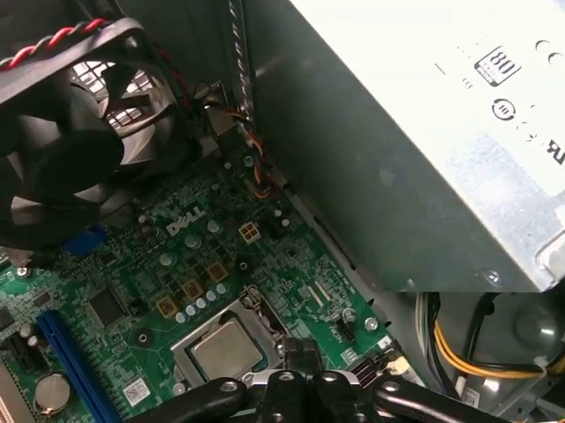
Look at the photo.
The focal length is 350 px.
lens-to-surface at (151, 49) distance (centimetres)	11
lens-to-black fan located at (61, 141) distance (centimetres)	12
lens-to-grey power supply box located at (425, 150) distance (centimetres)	9
